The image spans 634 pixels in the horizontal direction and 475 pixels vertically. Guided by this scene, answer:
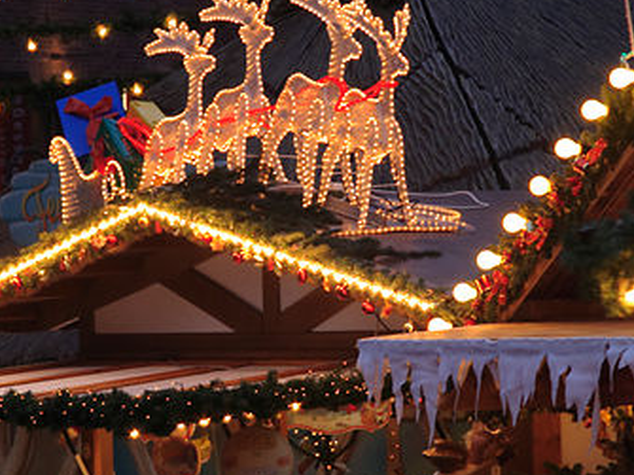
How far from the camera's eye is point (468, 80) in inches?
1163

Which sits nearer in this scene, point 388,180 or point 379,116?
point 379,116

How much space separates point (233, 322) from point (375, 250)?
8.70 ft

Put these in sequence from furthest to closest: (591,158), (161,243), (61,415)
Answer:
(161,243)
(61,415)
(591,158)

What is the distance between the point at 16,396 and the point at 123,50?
75.3ft

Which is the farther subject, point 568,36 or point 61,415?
point 568,36

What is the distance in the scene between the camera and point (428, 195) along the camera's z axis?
24.5 meters

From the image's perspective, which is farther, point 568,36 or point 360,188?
point 568,36

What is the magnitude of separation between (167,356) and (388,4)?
349 inches

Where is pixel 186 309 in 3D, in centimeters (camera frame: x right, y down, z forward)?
(-90, 49, 2283)

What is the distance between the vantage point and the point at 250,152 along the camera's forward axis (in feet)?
97.8

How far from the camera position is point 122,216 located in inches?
815

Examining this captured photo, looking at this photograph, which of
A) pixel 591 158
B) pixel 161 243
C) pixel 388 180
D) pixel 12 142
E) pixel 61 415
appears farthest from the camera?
pixel 12 142

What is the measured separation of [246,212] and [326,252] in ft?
4.65

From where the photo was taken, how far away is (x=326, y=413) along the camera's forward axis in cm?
2031

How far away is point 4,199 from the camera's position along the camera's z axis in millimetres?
27465

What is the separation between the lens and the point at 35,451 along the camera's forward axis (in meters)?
22.3

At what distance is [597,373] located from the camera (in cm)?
1366

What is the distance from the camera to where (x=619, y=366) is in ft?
44.3

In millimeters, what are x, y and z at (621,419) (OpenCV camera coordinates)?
(1377, 821, 15035)

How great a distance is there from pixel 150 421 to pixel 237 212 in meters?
2.55

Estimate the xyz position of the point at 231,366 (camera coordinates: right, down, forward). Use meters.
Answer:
(-0.55, 0.83, 21.49)

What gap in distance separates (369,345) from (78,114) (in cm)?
1099
